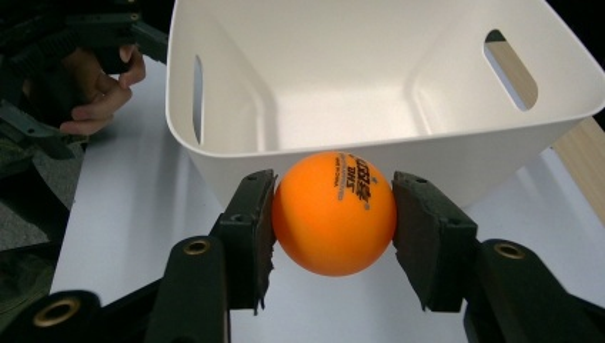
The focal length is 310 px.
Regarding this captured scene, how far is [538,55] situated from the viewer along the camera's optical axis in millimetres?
226

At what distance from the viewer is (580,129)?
1.252 ft

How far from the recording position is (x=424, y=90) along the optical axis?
35.5 cm

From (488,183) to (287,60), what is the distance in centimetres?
21.9

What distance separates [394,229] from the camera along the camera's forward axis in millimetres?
87

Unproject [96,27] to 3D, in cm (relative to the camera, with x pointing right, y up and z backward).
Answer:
(-14.6, 10.1, -21.8)

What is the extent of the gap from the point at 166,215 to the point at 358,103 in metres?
0.24

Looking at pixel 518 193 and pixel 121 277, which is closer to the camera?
pixel 121 277

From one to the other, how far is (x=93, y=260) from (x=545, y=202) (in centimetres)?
43.4

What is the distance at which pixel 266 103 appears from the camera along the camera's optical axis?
354mm

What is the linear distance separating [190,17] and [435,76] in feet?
0.83

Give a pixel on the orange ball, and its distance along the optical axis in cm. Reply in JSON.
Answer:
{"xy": [333, 213], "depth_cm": 7.2}

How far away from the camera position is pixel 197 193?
30.7cm

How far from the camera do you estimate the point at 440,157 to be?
7.29 inches

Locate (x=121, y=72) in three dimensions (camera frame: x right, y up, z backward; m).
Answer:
(-0.151, 0.083, -0.259)

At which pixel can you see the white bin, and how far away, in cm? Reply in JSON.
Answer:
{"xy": [385, 79], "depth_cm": 35.9}

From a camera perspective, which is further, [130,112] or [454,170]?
[130,112]

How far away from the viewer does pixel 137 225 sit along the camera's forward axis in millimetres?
291

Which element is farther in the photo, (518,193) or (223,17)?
(518,193)
